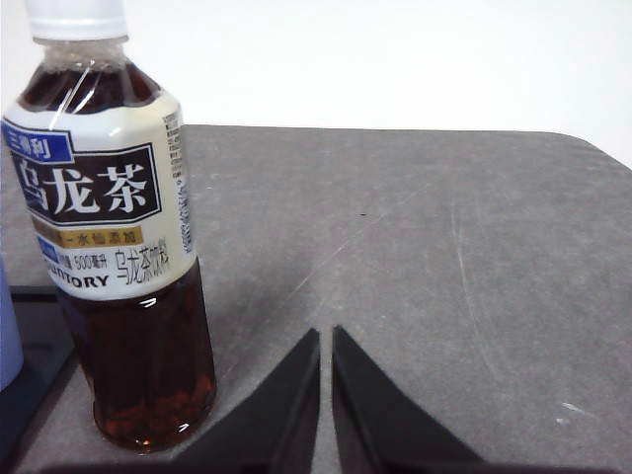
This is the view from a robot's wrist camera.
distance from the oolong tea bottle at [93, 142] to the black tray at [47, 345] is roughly 19 centimeters
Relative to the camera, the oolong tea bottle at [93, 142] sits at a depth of 15 centimeters.
